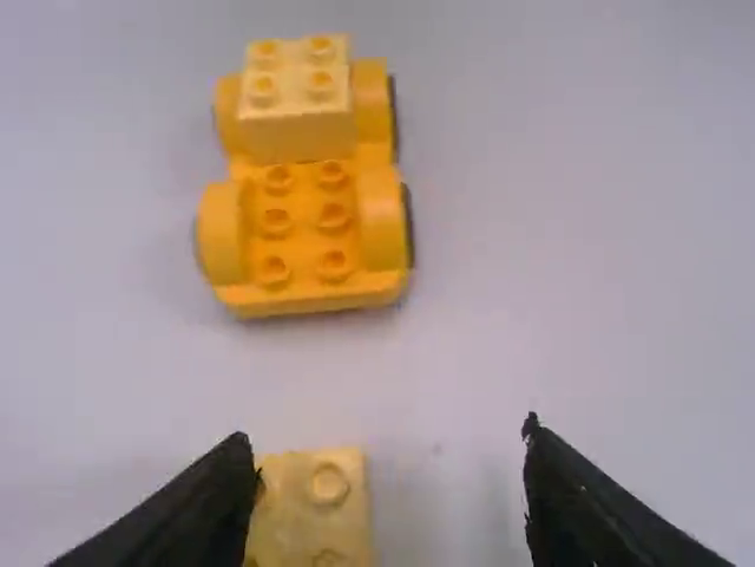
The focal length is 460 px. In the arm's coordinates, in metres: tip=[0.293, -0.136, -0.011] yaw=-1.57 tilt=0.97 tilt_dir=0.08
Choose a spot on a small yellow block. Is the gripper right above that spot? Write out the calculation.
Small yellow block: at (313, 502)
Spot straight below the gripper: (401, 473)
Error right in the image: about -0.018 m
Error up in the image: about -0.008 m
Image right, in the arm's axes = (cos(yaw), sin(yaw)) = (cos(-1.57), sin(-1.57)) = (0.001, -1.000)
Image up, in the arm's axes = (-sin(yaw), cos(yaw)) = (1.000, 0.001)
Move = error right * image right + error up * image up = -0.018 * (0.001, -1.000) + (-0.008) * (1.000, 0.001) = (-0.008, 0.018) m
Goal = tip + move = (0.293, -0.136) + (-0.008, 0.018) = (0.285, -0.118) m
Distance to move = sqrt((-0.008)^2 + 0.018^2) = 0.01970 m
Lined up (within 0.02 m)? 0.01970 < 0.02, so yes
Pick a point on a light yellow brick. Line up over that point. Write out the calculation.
Light yellow brick: at (296, 112)
Spot straight below the gripper: (401, 473)
Error right in the image: about -0.025 m
Error up in the image: about 0.089 m
Image right, in the arm's axes = (cos(yaw), sin(yaw)) = (cos(-1.57), sin(-1.57)) = (0.001, -1.000)
Image up, in the arm's axes = (-sin(yaw), cos(yaw)) = (1.000, 0.001)
Move = error right * image right + error up * image up = -0.025 * (0.001, -1.000) + 0.089 * (1.000, 0.001) = (0.089, 0.025) m
Goal = tip + move = (0.293, -0.136) + (0.089, 0.025) = (0.382, -0.111) m
Distance to move = sqrt(0.089^2 + 0.025^2) = 0.092 m
Lined up already (within 0.02 m)? 0.092 >= 0.02, so no
